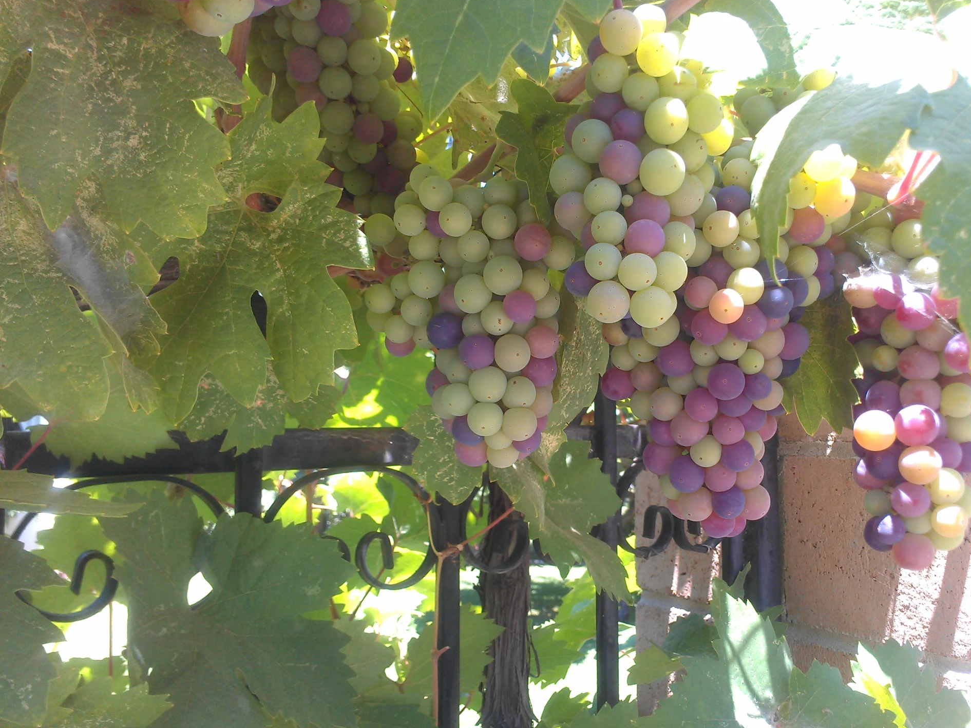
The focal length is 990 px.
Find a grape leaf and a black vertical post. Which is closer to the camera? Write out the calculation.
Grape leaf: at (265, 270), depth ≈ 41.5 cm
Black vertical post: at (609, 538), depth ≈ 62.1 cm
Comparison: 41.5 < 62.1
Closer: grape leaf
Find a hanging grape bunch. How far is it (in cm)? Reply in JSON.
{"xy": [645, 255], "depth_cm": 37.7}
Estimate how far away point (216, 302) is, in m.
0.410
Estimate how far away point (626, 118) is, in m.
0.383
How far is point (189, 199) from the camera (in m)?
0.360
